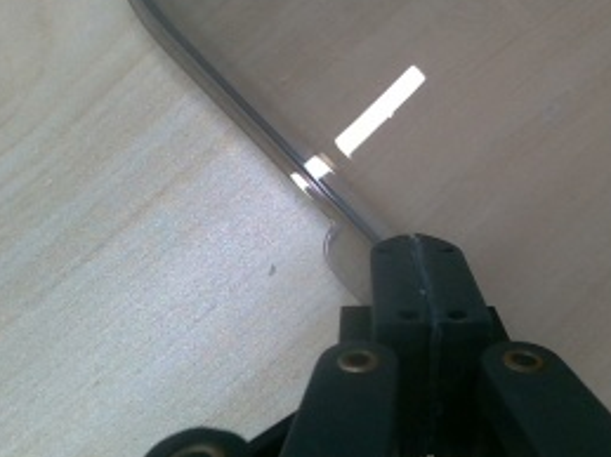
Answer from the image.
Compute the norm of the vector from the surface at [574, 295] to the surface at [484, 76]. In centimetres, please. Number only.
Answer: 6
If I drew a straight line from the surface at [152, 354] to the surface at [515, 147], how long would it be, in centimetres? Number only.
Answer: 10
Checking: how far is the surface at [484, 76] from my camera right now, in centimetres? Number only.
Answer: 13
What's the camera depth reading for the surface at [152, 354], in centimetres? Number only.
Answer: 12
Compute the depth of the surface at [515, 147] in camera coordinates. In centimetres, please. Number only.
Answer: 12
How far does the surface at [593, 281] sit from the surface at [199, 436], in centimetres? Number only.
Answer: 10
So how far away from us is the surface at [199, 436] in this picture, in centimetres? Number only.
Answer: 6
